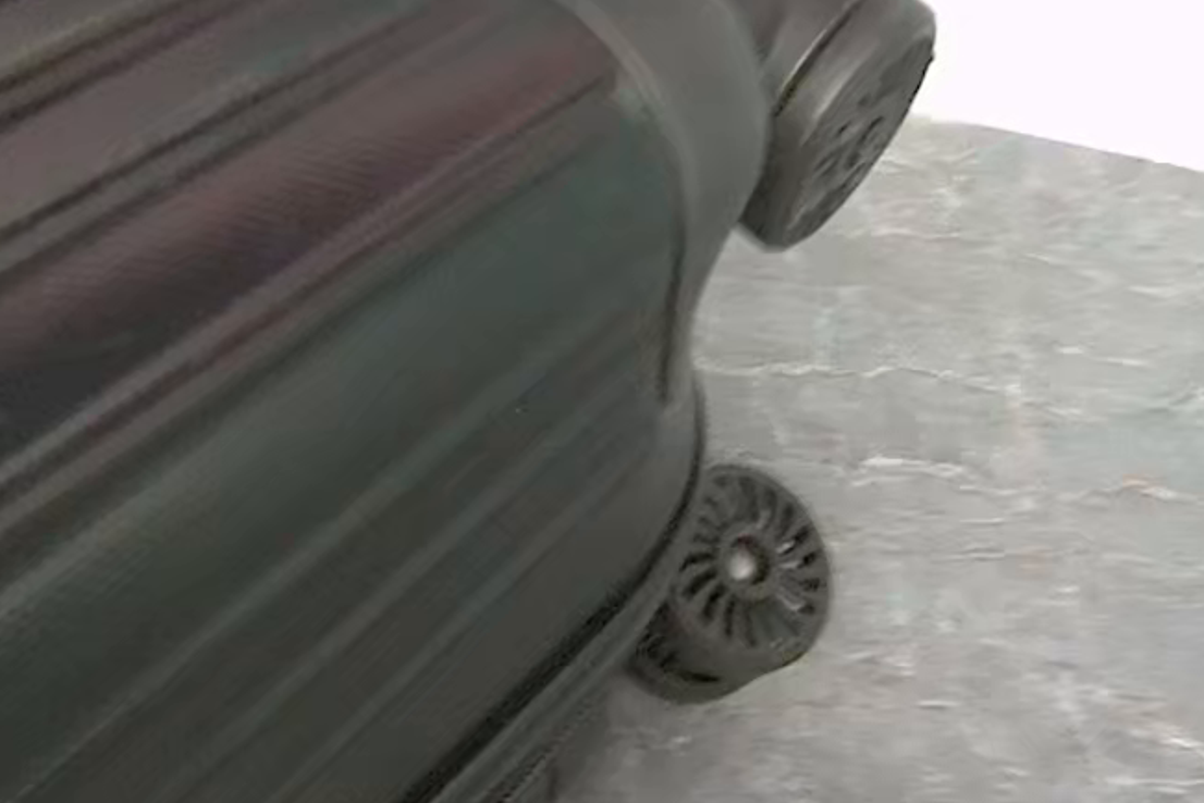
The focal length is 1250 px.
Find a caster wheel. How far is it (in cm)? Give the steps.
Location: (738, 624)
Edges: (705, 699), (787, 489)
Apparent size = √((787 − 705)² + (699 − 489)²) = 225 px
Physical size ≈ 6.1 cm
Depth = focal length × physical size ÷ apparent size = 1250 × 6.1 ÷ 225 = 33.9 cm
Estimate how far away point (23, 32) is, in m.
0.16
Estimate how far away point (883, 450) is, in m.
0.41
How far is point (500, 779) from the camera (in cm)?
24.4
